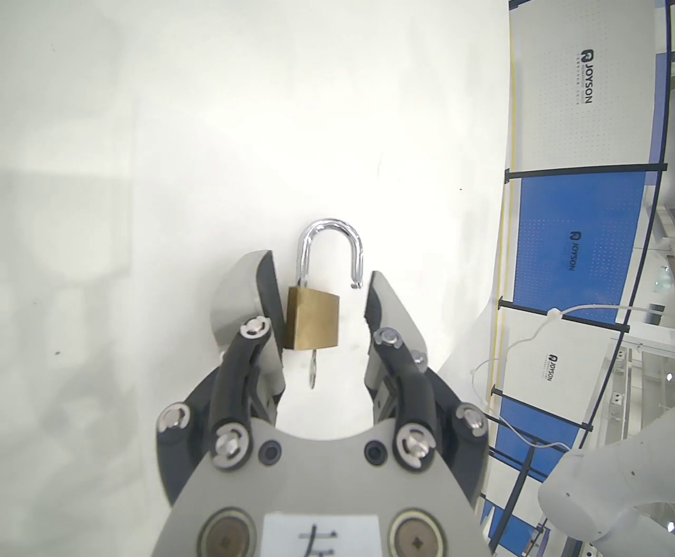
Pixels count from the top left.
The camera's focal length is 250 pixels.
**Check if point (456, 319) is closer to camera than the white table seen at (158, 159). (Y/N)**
N

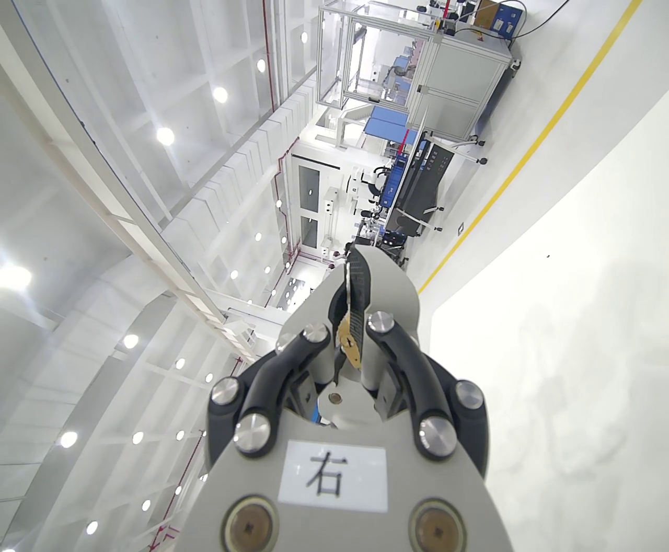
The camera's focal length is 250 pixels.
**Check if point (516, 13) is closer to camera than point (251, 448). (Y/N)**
N

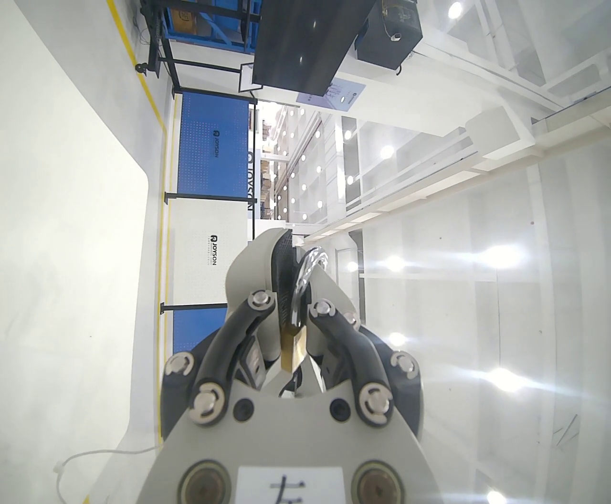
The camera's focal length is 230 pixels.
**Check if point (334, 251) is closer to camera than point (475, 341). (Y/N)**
N

